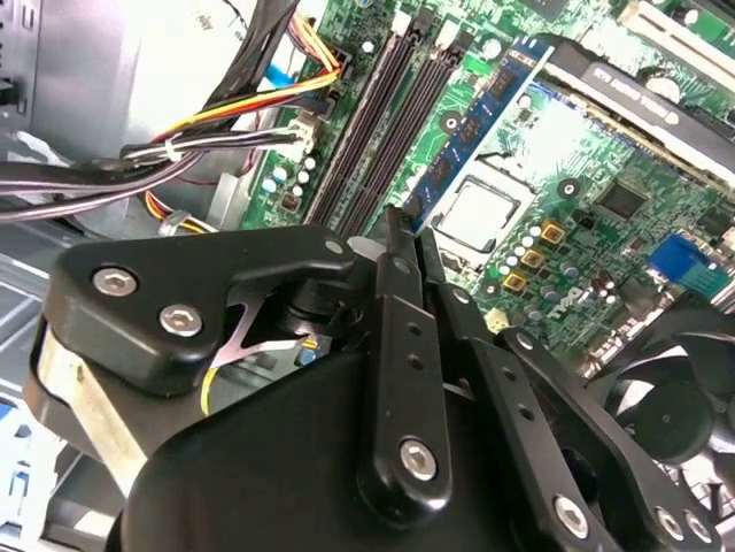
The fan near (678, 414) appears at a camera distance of 19.5 cm.
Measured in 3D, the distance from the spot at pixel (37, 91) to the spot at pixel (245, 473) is 29.9 cm.
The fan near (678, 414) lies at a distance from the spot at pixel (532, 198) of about 12.3 cm.
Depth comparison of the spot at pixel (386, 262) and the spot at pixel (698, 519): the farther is the spot at pixel (386, 262).
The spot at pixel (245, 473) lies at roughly 6.1 cm from the camera.
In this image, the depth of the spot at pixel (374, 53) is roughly 22.2 cm.
